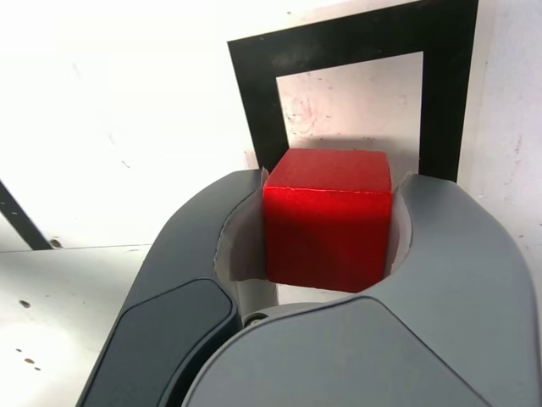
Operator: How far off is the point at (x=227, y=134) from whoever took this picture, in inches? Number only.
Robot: 6.6
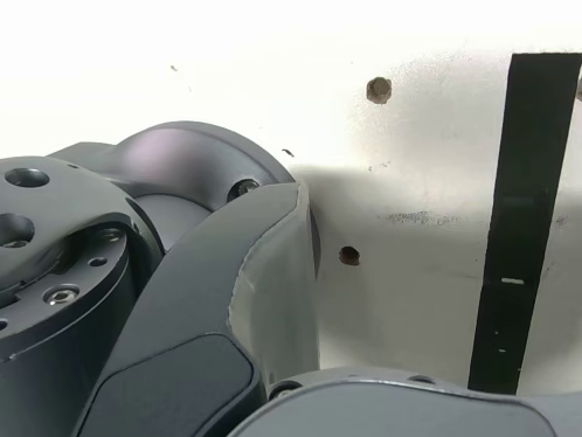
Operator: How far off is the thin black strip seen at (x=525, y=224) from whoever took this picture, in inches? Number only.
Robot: 6.3
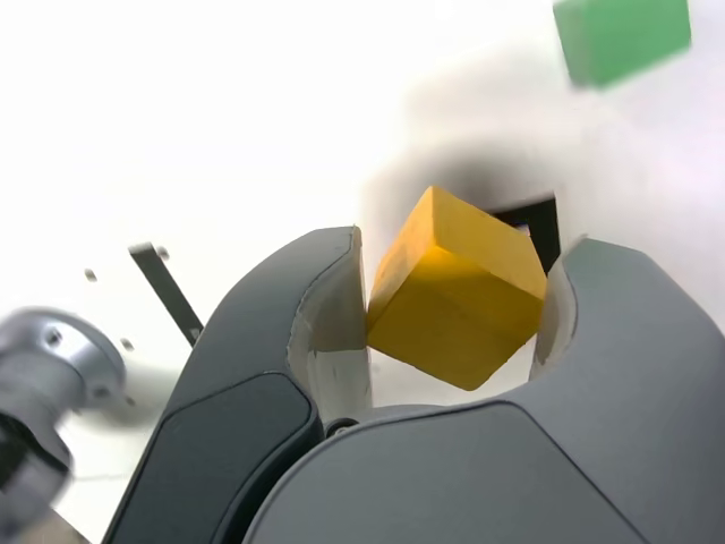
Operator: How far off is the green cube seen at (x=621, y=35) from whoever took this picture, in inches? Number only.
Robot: 7.6
